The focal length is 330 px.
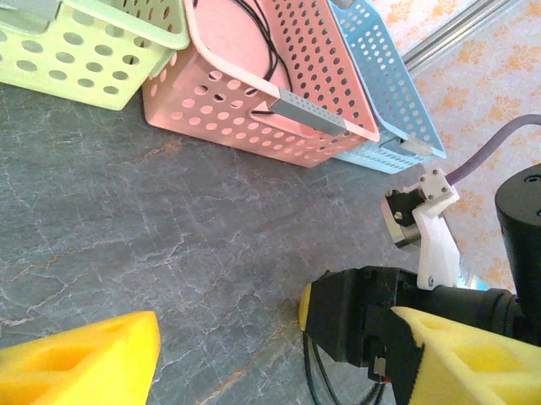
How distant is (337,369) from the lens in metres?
0.273

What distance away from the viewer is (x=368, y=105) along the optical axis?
338mm

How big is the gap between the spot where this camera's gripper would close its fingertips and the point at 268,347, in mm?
159

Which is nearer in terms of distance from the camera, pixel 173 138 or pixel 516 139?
pixel 173 138

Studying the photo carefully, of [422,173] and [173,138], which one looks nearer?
[173,138]

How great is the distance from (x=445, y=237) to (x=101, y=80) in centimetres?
24.2

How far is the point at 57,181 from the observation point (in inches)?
7.35

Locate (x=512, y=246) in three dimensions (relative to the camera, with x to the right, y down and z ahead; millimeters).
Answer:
(98, 17, 132)

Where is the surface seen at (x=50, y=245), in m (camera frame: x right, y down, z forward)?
(-0.113, 0.022, 0.172)

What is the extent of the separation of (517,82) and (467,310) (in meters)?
0.638

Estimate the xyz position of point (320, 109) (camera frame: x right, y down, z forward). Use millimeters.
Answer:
(41, -72, 253)

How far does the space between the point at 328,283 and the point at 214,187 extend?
114mm

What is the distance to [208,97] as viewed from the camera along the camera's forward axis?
22.1 centimetres

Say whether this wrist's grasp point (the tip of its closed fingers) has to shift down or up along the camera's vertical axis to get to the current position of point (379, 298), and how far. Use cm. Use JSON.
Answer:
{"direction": "down", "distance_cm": 2.1}

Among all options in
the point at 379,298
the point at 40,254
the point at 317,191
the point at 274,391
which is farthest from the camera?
the point at 317,191

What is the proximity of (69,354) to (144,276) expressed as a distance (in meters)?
0.130

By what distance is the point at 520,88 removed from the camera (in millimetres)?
612

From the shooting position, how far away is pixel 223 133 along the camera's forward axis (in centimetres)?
26.7

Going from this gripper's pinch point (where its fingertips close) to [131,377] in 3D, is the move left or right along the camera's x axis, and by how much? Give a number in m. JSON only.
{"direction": "left", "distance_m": 0.033}

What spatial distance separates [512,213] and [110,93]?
0.741 ft

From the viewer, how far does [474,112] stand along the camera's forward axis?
66.3 cm

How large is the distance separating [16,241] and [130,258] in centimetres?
5.7

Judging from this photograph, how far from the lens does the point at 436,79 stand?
721 mm

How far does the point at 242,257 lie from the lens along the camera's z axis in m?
0.254

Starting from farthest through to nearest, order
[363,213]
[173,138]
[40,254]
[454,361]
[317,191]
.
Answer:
[363,213]
[317,191]
[173,138]
[40,254]
[454,361]

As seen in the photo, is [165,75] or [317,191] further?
[317,191]

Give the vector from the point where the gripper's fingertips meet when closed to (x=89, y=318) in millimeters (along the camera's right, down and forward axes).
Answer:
(-93, 25, 77)
